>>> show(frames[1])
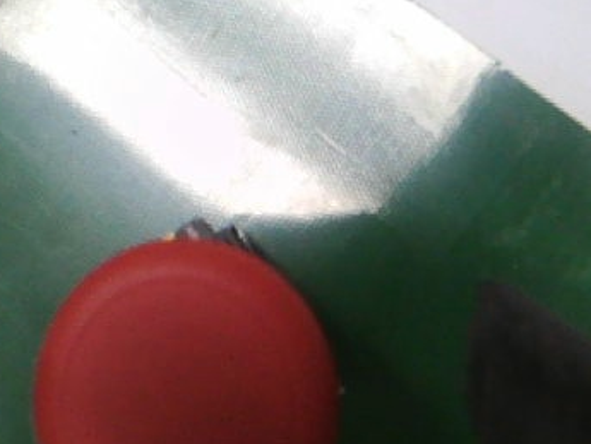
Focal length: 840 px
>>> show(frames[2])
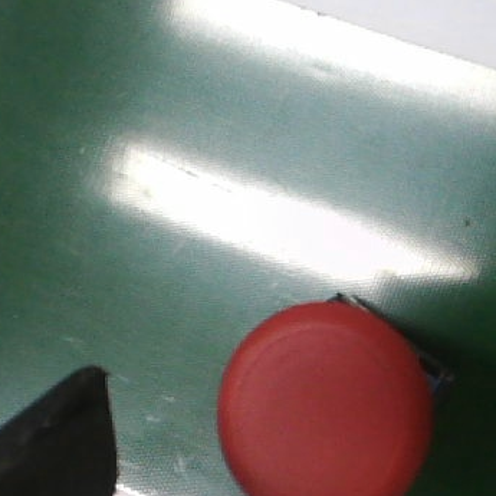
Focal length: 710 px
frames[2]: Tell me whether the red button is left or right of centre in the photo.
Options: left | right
right
